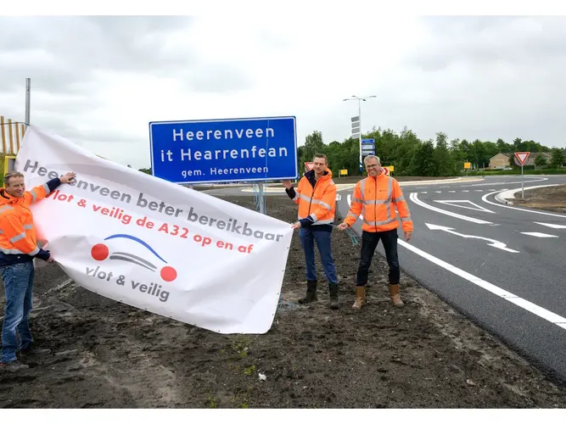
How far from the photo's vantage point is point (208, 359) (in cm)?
450

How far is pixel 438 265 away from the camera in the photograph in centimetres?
892

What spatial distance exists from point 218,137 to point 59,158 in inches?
73.7

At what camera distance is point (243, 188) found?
5242 centimetres

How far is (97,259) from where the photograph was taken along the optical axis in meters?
4.96

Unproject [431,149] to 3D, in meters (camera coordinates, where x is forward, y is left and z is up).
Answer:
(80.03, -24.37, 10.24)

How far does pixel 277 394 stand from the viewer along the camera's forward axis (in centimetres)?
372

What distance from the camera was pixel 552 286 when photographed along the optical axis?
23.4ft

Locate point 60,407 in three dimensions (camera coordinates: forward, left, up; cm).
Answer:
(356, 164, -144)

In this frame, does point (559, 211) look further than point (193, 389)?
Yes

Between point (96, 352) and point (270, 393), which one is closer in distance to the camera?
point (270, 393)

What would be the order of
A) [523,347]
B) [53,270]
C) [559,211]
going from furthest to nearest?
[559,211] > [53,270] > [523,347]

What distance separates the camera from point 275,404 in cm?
358

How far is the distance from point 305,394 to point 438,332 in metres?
2.07

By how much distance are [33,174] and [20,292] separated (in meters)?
1.30

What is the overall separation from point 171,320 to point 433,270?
4829 millimetres

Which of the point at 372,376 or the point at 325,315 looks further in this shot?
the point at 325,315

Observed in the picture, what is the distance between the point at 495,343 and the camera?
4.82 m

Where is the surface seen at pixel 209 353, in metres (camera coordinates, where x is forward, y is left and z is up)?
(4.69, 0.71, -1.36)

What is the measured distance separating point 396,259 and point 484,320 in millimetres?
1296

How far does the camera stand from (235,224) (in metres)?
5.27

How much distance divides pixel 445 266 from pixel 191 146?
5.22 meters

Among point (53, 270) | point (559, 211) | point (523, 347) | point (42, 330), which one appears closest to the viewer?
point (523, 347)
